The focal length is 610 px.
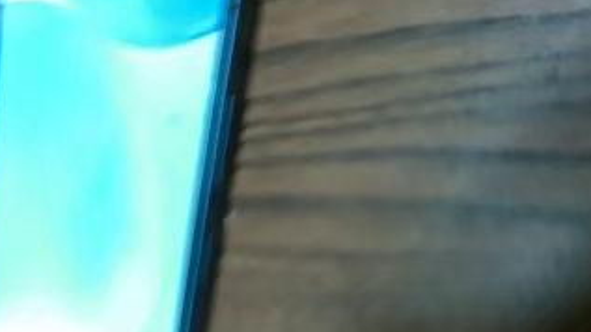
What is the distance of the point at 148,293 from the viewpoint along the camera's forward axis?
13.1 cm

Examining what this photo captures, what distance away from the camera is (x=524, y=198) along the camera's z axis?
0.10 metres

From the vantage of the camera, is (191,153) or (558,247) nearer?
(558,247)

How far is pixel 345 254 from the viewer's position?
0.12m

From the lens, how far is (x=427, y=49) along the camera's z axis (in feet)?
0.37

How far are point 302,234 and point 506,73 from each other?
49mm

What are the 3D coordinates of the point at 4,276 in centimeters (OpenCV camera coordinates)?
(-7.8, 3.0, 15.7)

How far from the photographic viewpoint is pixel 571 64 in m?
0.10

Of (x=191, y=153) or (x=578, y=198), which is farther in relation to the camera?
(x=191, y=153)

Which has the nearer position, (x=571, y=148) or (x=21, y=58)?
(x=571, y=148)

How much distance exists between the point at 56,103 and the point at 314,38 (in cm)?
6.6

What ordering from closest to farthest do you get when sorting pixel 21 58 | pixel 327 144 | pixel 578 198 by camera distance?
pixel 578 198
pixel 327 144
pixel 21 58

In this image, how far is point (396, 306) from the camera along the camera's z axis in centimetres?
11.5

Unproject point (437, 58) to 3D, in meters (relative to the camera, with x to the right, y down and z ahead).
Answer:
(0.025, -0.019, 0.111)

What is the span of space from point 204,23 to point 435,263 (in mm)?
65

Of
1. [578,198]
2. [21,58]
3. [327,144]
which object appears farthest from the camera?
[21,58]

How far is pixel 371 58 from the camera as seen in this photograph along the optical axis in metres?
0.12

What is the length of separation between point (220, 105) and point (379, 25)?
1.37 inches

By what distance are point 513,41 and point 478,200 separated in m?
0.03

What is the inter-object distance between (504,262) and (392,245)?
0.02 meters

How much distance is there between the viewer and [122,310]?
0.444 ft

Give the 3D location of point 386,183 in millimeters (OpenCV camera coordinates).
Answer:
(17, 4, 116)

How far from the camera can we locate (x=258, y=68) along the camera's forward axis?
128 mm
